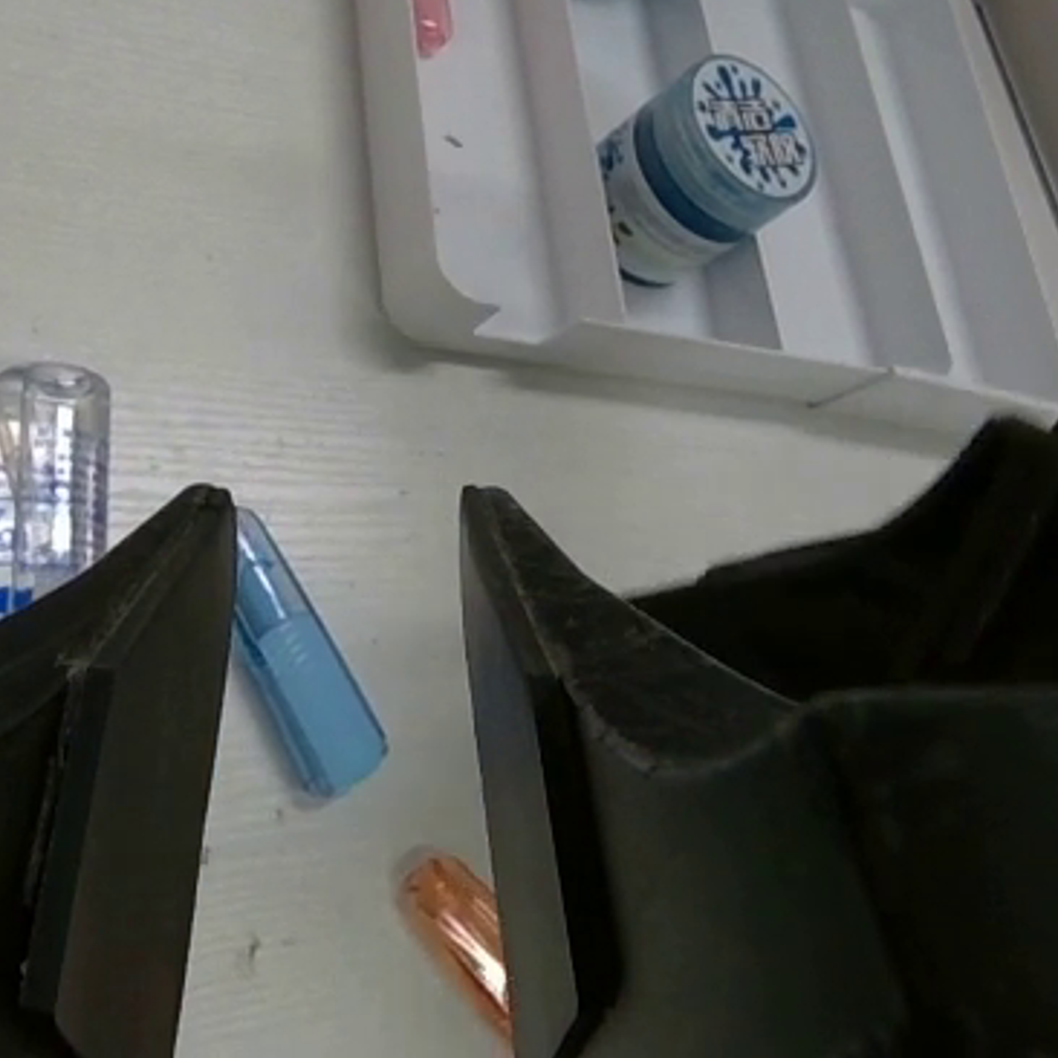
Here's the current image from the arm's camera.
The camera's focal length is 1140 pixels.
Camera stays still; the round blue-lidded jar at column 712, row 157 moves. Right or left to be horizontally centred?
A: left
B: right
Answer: A: left
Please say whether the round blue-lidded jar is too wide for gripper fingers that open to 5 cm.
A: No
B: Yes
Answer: B: Yes
